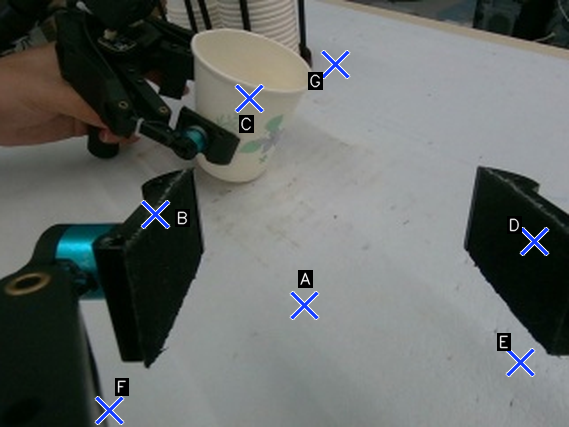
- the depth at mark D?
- around 8.2 cm
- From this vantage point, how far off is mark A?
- around 20.4 cm
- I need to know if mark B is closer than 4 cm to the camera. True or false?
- false
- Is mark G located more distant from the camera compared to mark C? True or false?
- true
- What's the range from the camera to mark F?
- around 17.9 cm
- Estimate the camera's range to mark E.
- around 16.8 cm
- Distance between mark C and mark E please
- around 19.2 cm
